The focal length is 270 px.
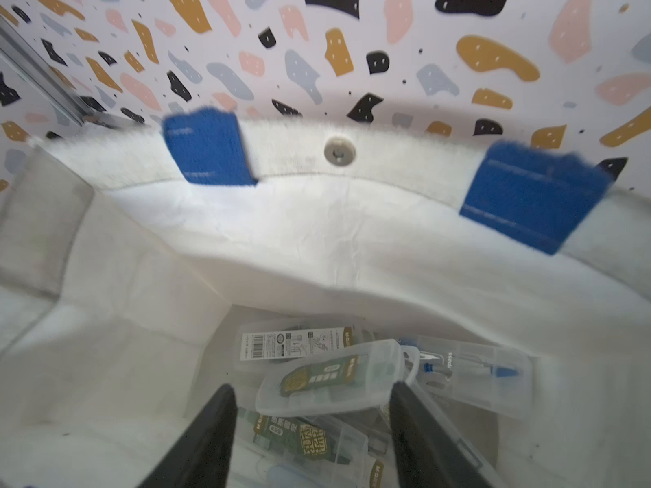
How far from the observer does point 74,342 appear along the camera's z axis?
0.448ft

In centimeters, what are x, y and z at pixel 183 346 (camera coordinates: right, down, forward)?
(-11.9, 8.0, 22.4)

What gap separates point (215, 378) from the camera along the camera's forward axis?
0.970 feet

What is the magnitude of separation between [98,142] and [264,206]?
0.085 meters

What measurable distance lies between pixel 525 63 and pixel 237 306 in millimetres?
346

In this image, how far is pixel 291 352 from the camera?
284 millimetres

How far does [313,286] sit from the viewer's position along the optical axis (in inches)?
9.31

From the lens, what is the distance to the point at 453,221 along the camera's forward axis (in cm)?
13.3

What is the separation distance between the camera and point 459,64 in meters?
0.234

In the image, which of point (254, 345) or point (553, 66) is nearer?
point (553, 66)

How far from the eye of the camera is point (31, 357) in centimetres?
12.1

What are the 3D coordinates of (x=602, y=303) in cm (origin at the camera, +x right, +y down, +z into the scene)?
(11.2, 2.3, 11.7)

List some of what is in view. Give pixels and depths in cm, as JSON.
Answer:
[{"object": "bag", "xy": [309, 236], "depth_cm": 18.2}]

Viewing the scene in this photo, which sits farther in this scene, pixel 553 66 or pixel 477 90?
pixel 477 90

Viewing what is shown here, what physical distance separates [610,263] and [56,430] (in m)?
0.245

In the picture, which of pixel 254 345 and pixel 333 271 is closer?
pixel 333 271

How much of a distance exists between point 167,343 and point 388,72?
0.290 m

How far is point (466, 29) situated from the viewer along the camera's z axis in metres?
0.212
